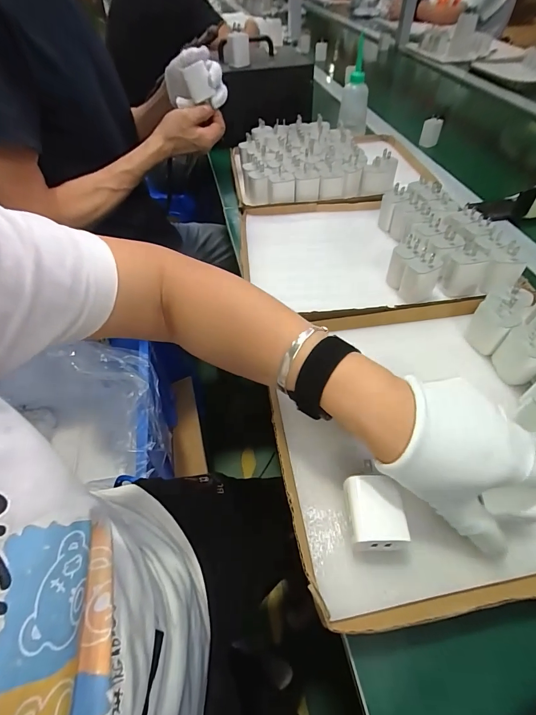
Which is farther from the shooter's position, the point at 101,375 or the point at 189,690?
the point at 101,375

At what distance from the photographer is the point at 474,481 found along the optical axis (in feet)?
0.70

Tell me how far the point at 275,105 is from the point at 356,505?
0.84 meters

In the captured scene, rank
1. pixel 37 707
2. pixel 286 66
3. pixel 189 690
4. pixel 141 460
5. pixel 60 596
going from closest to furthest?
pixel 37 707 < pixel 60 596 < pixel 189 690 < pixel 141 460 < pixel 286 66

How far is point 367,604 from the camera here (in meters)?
0.24

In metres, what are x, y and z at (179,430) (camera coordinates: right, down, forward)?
(-0.225, 0.187, 0.922)

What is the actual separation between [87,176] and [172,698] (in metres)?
0.63

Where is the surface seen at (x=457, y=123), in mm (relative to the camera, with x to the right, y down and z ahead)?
(814, -1004, 1460)

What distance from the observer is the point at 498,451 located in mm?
216

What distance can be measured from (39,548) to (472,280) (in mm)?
478

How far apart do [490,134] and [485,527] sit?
1741 mm

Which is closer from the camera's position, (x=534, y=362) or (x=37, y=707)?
(x=37, y=707)

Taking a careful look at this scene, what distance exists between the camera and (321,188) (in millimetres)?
578

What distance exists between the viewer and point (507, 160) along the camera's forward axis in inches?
56.55

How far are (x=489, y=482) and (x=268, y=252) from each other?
40.8 centimetres

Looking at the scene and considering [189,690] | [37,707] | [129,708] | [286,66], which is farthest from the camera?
[286,66]

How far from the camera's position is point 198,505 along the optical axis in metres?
0.60

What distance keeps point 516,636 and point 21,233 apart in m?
0.41

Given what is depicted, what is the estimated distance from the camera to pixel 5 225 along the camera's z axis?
0.21m

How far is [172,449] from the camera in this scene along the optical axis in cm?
89.1

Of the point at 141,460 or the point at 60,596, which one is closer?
the point at 60,596

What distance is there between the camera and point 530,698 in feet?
0.69

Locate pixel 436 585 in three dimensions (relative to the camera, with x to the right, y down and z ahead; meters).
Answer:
(0.119, 0.159, 0.242)
